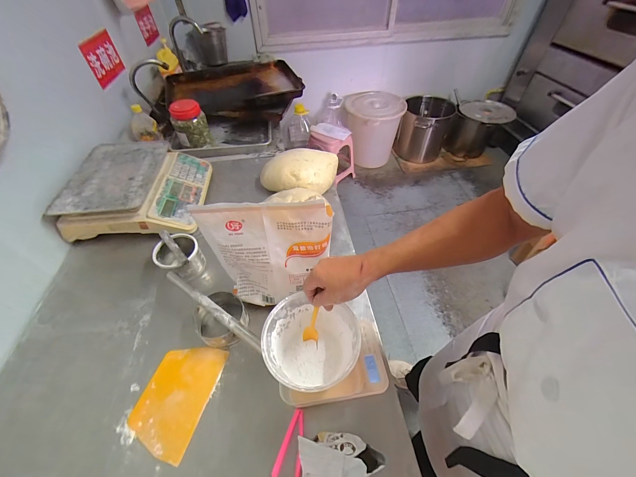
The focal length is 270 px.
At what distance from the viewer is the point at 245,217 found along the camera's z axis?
47.9 cm

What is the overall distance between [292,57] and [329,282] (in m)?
2.339

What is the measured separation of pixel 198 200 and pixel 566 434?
3.044 feet

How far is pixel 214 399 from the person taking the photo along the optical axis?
20.99 inches

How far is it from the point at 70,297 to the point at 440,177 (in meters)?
2.645

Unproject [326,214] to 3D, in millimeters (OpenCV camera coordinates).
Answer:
(15, -41, 470)

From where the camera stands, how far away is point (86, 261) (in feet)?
2.581

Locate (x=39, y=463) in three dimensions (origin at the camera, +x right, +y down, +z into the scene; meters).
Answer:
(-0.509, 0.412, 0.487)

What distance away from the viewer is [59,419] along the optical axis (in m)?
0.534

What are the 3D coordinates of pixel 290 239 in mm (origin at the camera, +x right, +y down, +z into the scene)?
(-51, 1, 506)

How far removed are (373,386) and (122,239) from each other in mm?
816

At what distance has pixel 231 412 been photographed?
20.63 inches

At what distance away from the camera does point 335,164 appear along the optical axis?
969 mm

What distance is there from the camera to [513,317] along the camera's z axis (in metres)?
0.324

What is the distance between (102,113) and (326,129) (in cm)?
146.1

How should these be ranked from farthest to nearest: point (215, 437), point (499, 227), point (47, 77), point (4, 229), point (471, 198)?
point (471, 198) > point (47, 77) > point (4, 229) > point (215, 437) > point (499, 227)

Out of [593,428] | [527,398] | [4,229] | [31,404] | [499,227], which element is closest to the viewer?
[593,428]

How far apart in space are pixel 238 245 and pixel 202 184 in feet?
1.740

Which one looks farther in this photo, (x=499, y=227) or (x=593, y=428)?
(x=499, y=227)

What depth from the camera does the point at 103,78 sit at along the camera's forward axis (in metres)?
1.140

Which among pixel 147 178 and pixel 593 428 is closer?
pixel 593 428

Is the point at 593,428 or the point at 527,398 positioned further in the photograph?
the point at 527,398

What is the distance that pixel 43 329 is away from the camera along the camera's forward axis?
65.5 centimetres
